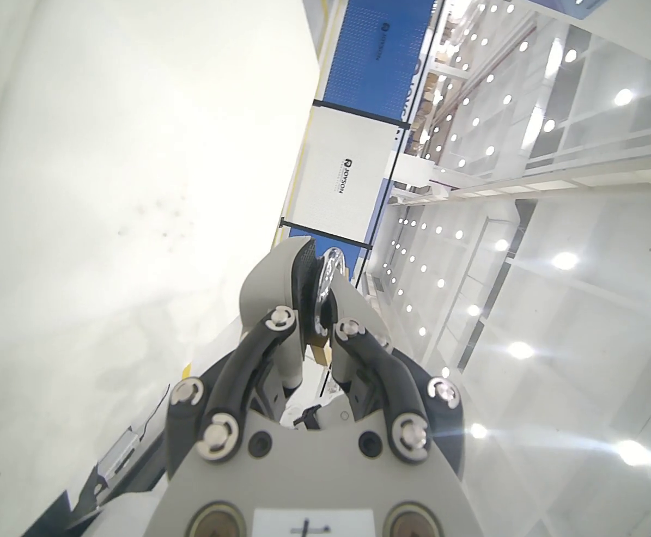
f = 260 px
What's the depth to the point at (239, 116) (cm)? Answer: Around 31.0 cm
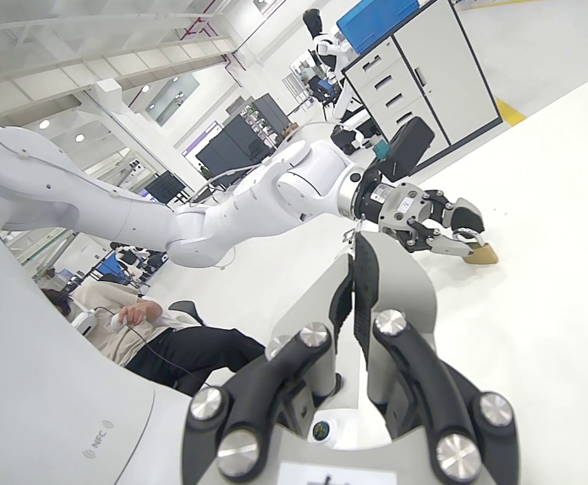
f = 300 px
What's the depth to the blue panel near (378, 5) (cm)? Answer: Around 161.3 cm
